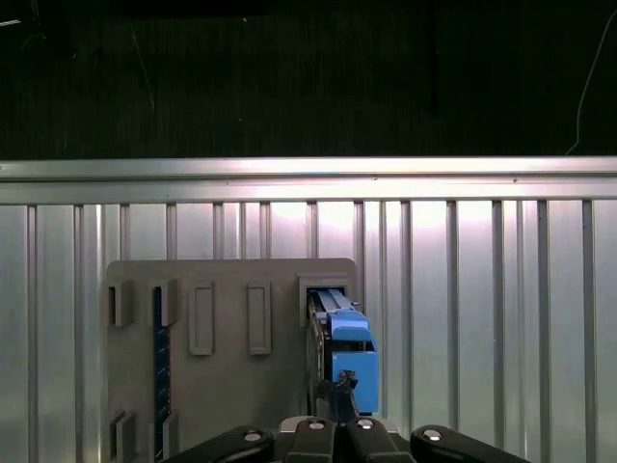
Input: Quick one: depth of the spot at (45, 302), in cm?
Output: It's about 31.8 cm away.
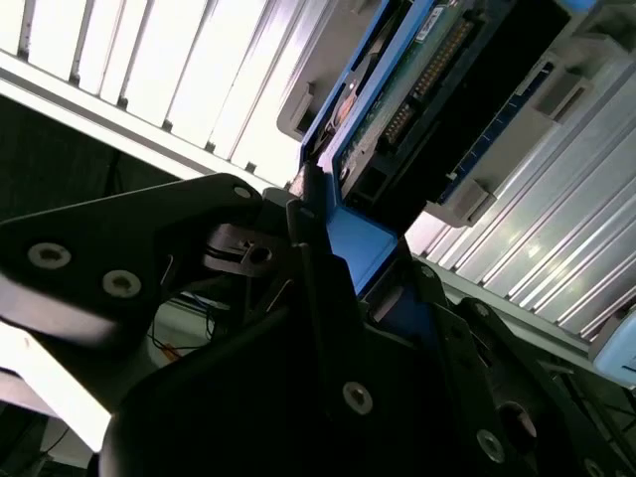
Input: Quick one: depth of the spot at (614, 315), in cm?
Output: It's about 44.2 cm away.
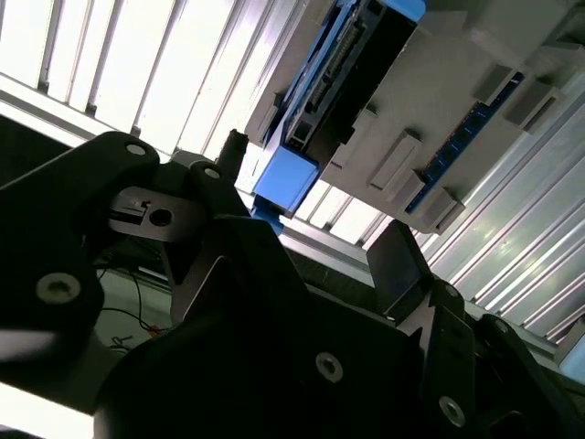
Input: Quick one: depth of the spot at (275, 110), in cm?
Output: It's about 28.8 cm away.
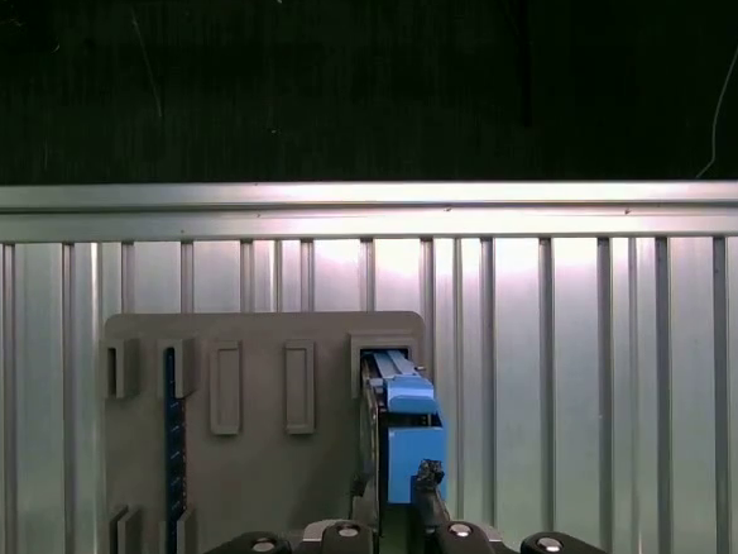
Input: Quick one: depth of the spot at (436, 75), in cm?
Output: It's about 115.1 cm away.
